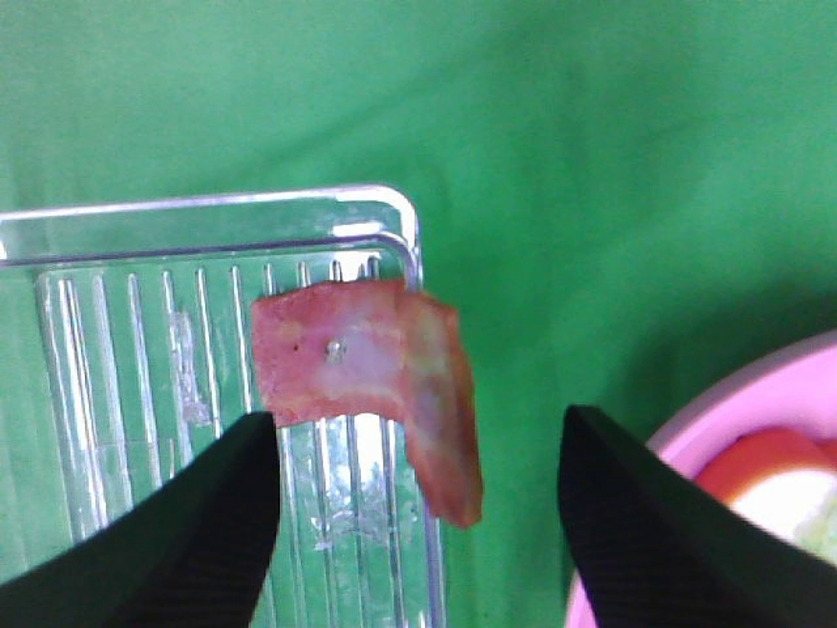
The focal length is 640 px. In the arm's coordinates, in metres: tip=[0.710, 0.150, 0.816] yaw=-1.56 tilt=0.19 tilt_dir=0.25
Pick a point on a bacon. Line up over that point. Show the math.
Bacon: at (366, 373)
Going straight down, the gripper lands at: (416, 441)
Gap right in the picture ≈ -0.017 m
Gap up in the picture ≈ -0.011 m, ignoring height (the point only appears above the landing spot because of the viewpoint)
Picture right, in the arm's axes = (cos(yaw), sin(yaw)) = (cos(-1.56), sin(-1.56)) = (0.011, -1.000)
Picture up, in the arm's axes = (-sin(yaw), cos(yaw)) = (1.000, 0.011)
Move = gap right × picture right + gap up × picture up = -0.017 × (0.011, -1.000) + (-0.011) × (1.000, 0.011) = (-0.011, 0.017) m
Goal = tip + move = (0.710, 0.150) + (-0.011, 0.017) = (0.699, 0.167) m
Distance to move = √((-0.011)² + 0.017²) = 0.02025 m
Already lined up (within 0.02 m)? 0.02025 ≥ 0.02, so no
